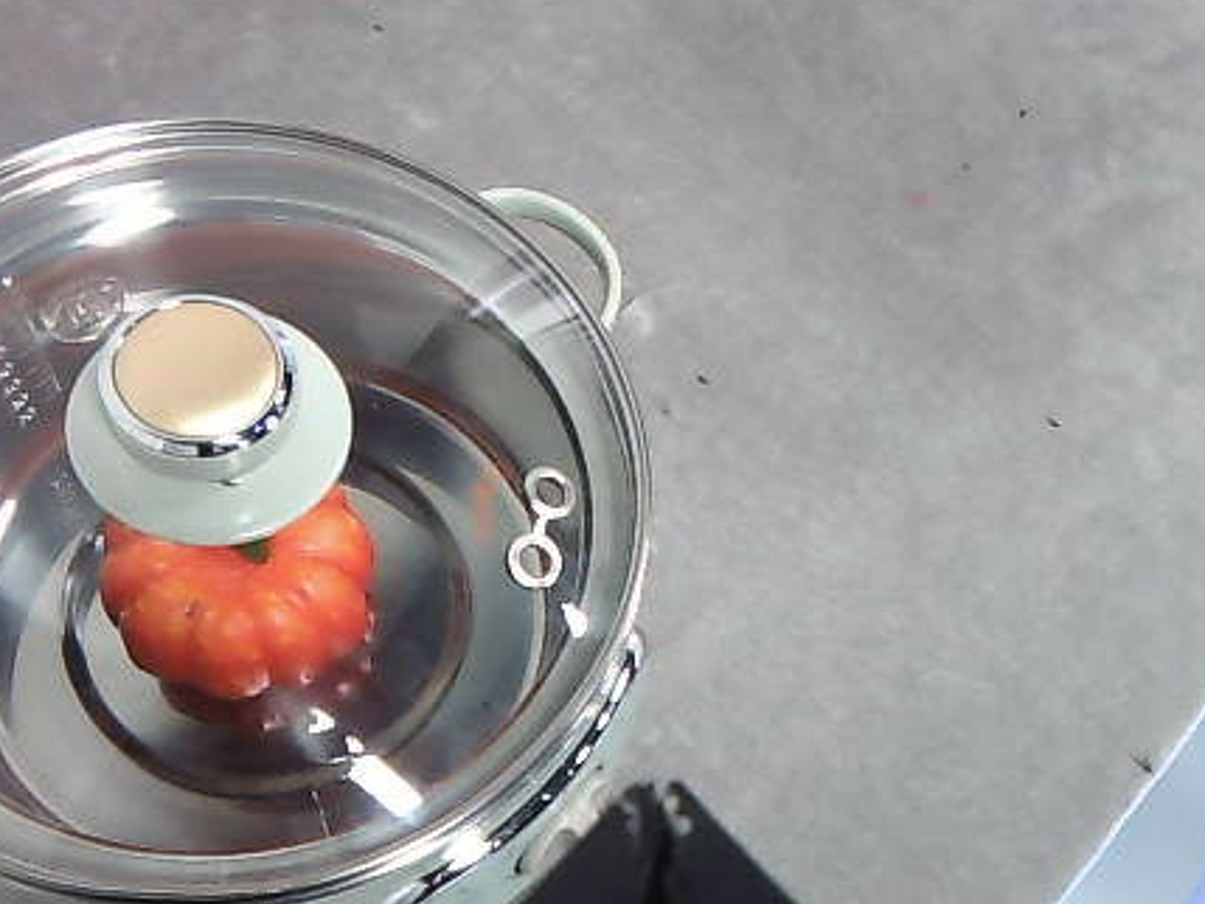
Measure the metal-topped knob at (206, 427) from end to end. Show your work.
True size ≈ 6.5 cm
Opposite edges: (129, 520), (291, 326)
Apparent size = √((291 - 129)² + (520 - 326)²) = 253 px
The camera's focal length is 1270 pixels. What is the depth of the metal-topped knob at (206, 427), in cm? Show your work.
Depth = focal length × true size / apparent size = 1270 × 6.5 / 253 = 32.6 cm
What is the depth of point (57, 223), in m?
0.391
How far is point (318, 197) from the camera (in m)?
0.413
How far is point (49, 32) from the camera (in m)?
0.585
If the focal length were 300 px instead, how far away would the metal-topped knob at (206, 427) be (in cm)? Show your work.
Depth = focal length × true size / apparent size = 300 × 6.5 / 253 = 7.7 cm
